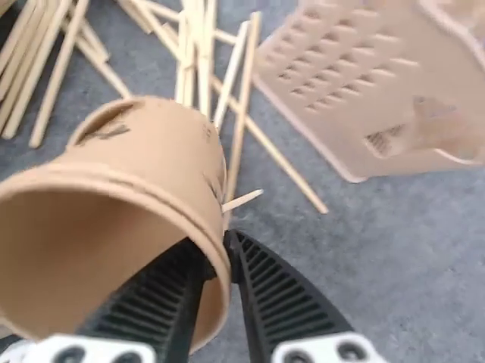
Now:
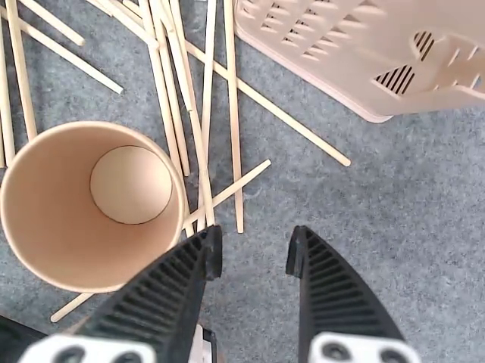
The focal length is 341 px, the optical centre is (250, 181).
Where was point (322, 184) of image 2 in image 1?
[299, 225]
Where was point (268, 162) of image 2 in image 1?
[258, 192]
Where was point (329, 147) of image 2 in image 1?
[311, 192]
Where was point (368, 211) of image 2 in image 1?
[334, 260]
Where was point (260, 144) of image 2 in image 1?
[253, 175]
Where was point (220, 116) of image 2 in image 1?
[223, 142]
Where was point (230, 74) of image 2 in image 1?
[242, 109]
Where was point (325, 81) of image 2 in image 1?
[318, 135]
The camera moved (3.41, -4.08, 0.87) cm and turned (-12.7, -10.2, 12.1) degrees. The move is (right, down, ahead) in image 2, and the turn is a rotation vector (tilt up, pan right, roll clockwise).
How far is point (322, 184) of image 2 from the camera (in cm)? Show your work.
Same point in image 1: (299, 225)
Lens distortion: small
Without the rotation = (299, 225) rotated by (12.7, 10.2, -12.1) degrees = (364, 131)
Shift in y = 131 - 184 = -53 px
Pixels from centre = 131 - 181 = -50 px
Depth = (focal length · move down - pixels from centre · move ahead) / shift = (341 · (-4.08) - (-50) · 0.87) / (-53) = (-1391.28 - (-43.5)) / (-53) = -1347.78 / (-53) = 25.4 cm
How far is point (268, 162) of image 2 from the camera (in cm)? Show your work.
Same point in image 1: (258, 192)
Lens distortion: small
Without the rotation = (258, 192) rotated by (12.7, 10.2, -12.1) degrees = (314, 107)
Shift in y = 107 - 162 = -55 px
Pixels from centre = 107 - 181 = -74 px
Depth = (focal length · move down - pixels from centre · move ahead) / shift = (341 · (-4.08) - (-74) · 0.87) / (-55) = (-1391.28 - (-64.38)) / (-55) = -1326.9 / (-55) = 24.1 cm
